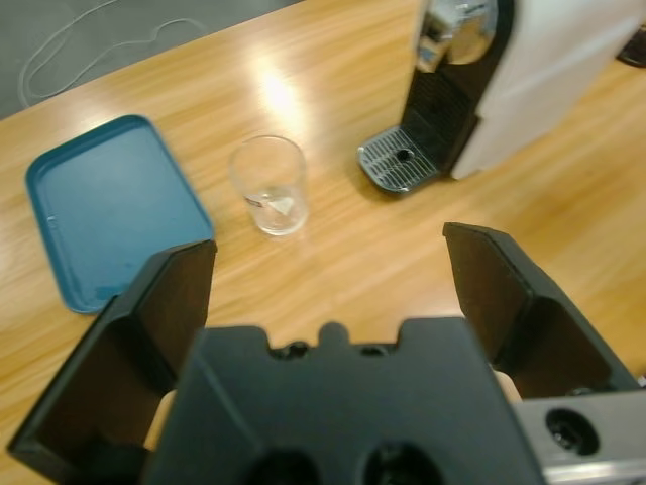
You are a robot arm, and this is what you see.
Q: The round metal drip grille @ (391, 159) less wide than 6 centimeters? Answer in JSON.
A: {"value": false}
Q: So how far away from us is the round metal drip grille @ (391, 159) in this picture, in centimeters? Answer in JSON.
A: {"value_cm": 35.6}
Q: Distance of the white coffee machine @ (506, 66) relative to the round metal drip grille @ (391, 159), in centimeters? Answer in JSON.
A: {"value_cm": 14.7}
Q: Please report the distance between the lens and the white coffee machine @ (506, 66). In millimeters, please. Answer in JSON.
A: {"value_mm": 225}
